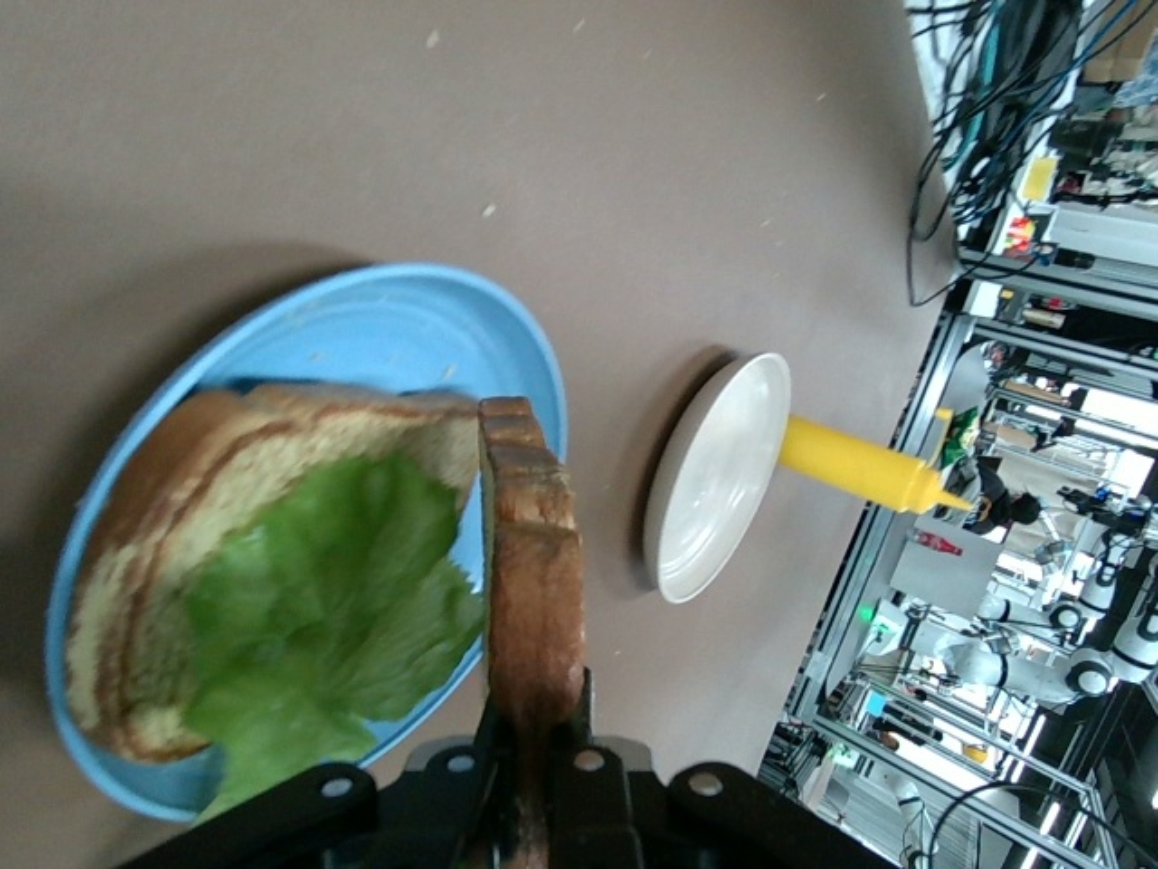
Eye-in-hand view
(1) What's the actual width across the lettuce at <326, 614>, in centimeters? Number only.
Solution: 8.6
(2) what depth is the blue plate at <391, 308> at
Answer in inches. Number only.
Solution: 9.2
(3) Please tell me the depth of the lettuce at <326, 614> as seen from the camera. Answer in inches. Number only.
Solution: 8.5
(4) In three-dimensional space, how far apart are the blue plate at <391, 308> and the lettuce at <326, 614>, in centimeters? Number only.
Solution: 10.0
